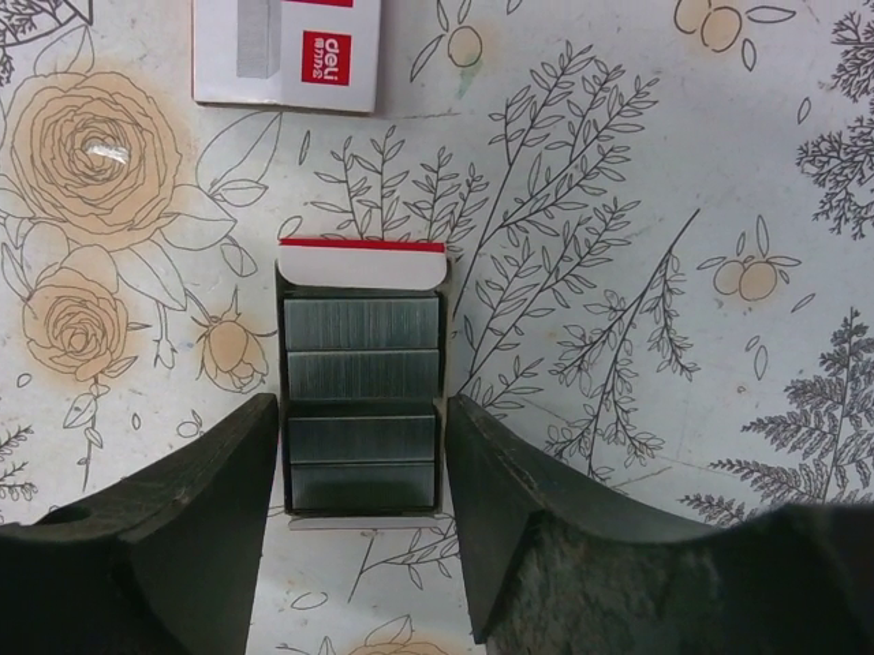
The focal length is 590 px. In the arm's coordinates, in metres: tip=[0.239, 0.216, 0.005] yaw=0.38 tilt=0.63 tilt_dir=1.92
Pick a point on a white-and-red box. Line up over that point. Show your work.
White-and-red box: pixel (286, 53)
Spot straight below the gripper: (358, 406)
Gap right in the image ≈ -0.015 m
Gap up in the image ≈ 0.080 m
Image right, in the arm's axes = (cos(yaw), sin(yaw)) = (cos(0.38), sin(0.38)) = (0.929, 0.371)
Image up, in the arm's axes = (-sin(yaw), cos(yaw)) = (-0.371, 0.929)
Move = gap right · image right + gap up · image up = -0.015 · (0.929, 0.371) + 0.080 · (-0.371, 0.929) = (-0.044, 0.069) m
Target = tip + move = (0.239, 0.216) + (-0.044, 0.069) = (0.195, 0.285) m
Length of the move = √((-0.044)² + 0.069²) = 0.082 m
Lined up before the move (within 0.02 m)? 0.082 ≥ 0.02, so no
